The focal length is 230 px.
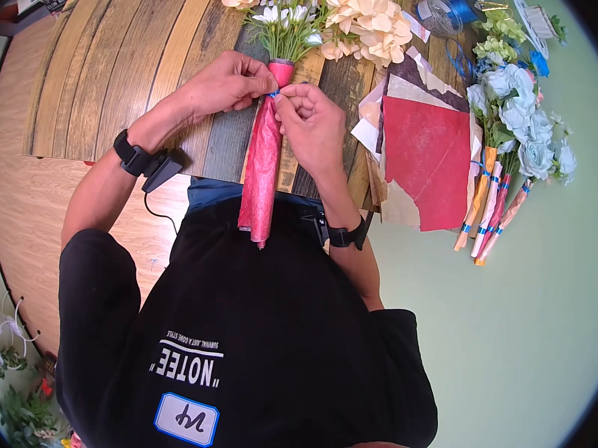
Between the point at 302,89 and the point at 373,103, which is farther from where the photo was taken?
the point at 373,103

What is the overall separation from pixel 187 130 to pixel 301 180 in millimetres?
185

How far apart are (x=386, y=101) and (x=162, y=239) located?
1098 millimetres

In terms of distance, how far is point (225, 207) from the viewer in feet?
1.507

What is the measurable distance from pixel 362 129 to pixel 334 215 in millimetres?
148

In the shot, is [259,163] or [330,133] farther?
[259,163]

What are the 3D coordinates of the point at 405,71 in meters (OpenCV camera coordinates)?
(0.190, -0.263, 0.305)

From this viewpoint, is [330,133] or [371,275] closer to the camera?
[330,133]

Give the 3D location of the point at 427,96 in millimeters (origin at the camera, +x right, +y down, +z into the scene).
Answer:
(246, -238, 338)

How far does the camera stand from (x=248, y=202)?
0.336 metres

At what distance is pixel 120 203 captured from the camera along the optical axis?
23.0 centimetres

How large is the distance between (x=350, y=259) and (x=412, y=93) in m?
0.309

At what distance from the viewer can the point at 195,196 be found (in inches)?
18.86

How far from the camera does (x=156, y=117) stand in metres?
0.191

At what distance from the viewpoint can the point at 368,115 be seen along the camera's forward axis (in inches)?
12.78

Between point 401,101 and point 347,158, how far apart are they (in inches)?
5.76

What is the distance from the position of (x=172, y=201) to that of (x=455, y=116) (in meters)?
1.099

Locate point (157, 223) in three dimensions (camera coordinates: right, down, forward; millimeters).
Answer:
(-684, -2, 967)

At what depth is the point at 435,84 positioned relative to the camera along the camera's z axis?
0.335 metres

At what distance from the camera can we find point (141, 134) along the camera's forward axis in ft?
0.635

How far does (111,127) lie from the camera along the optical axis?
237 millimetres

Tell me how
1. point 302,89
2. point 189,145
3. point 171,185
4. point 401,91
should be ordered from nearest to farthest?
point 302,89 → point 189,145 → point 401,91 → point 171,185

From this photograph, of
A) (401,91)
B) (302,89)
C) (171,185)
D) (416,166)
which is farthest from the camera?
(171,185)
